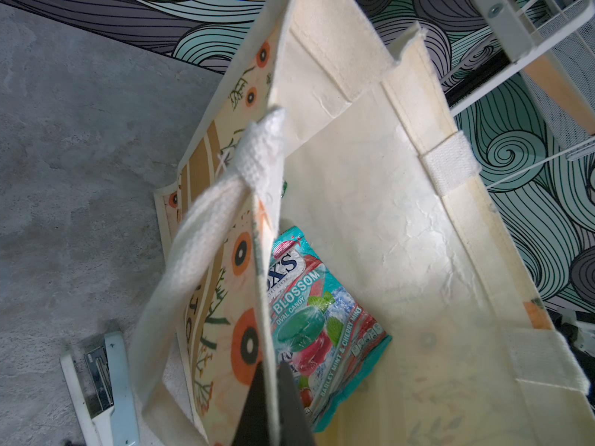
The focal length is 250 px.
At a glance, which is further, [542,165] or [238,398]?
[542,165]

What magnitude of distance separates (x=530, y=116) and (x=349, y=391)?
0.788 m

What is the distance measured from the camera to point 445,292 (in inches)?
10.13

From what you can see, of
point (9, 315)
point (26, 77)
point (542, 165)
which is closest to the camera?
point (9, 315)

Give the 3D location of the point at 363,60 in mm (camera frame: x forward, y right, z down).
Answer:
(166, 41, -96)

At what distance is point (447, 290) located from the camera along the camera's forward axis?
0.256 meters

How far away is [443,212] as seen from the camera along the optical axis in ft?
0.768

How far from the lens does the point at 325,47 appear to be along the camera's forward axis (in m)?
0.152

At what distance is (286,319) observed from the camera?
25.8 centimetres

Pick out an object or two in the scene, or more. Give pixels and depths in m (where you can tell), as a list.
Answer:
- white strap handle (207, 239)
- teal packet (319, 324): 0.261 m

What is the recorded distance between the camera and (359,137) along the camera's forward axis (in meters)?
0.230

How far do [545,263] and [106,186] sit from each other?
93.5 centimetres

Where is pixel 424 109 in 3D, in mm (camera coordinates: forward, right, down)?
(195, 91, -77)

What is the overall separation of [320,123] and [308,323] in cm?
18.1

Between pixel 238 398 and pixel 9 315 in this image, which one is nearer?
pixel 238 398

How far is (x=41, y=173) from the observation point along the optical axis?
0.264m

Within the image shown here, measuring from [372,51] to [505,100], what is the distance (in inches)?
30.49

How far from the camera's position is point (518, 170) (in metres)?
0.710
